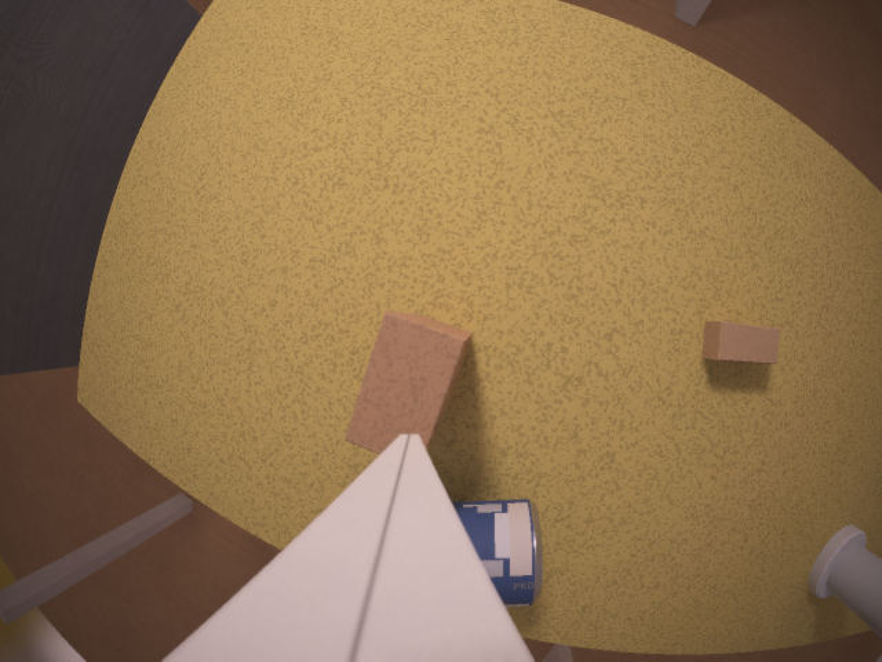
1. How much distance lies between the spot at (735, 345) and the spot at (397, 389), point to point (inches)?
8.9 inches
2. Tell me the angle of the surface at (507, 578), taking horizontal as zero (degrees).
10°
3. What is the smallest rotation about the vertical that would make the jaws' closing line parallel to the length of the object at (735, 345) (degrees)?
5°
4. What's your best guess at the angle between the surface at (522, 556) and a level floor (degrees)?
31°
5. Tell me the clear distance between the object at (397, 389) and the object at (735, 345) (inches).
6.8 inches
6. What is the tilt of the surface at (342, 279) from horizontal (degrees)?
0°
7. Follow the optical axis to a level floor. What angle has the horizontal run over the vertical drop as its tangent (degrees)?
7°
